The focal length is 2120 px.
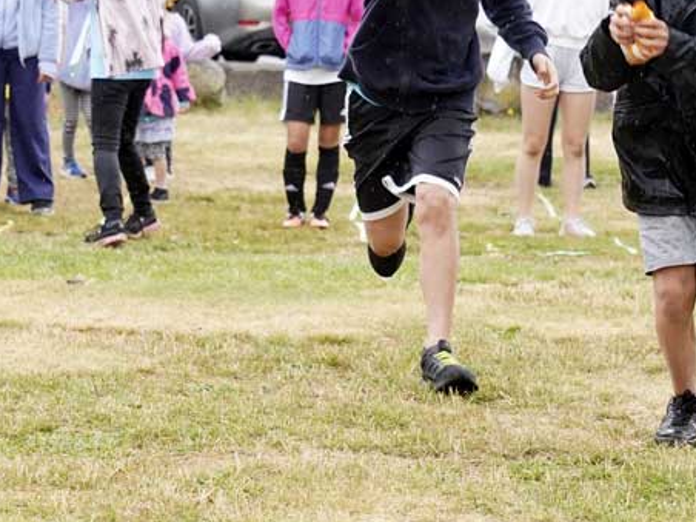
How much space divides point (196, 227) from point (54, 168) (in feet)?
10.1

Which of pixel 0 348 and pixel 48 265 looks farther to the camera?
pixel 48 265

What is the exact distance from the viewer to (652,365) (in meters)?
8.02

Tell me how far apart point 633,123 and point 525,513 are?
1422 millimetres

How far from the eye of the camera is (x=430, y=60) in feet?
24.5

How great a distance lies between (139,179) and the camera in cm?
1144

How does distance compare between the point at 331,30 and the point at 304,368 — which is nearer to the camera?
the point at 304,368

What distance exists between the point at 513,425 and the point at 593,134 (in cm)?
1111

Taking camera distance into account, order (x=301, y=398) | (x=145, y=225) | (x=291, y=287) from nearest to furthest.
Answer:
(x=301, y=398) < (x=291, y=287) < (x=145, y=225)

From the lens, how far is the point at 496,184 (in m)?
14.8

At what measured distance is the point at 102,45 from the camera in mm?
11113

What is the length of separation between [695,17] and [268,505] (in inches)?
79.3

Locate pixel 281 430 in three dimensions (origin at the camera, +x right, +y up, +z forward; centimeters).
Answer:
(-21, -54, 671)

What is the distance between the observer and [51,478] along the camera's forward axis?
6016 millimetres

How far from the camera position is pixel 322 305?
9362 mm

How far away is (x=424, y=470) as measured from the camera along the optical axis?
6.21m

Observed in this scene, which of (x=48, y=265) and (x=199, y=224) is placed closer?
(x=48, y=265)

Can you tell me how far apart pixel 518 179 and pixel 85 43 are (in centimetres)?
259

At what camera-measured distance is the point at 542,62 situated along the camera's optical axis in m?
7.52

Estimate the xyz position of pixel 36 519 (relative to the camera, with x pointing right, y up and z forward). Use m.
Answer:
(-0.81, -0.67, 5.53)

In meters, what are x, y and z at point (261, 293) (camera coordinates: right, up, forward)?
(-0.40, -0.15, 9.69)

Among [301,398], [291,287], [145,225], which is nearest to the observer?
[301,398]

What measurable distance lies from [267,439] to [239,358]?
55.8 inches
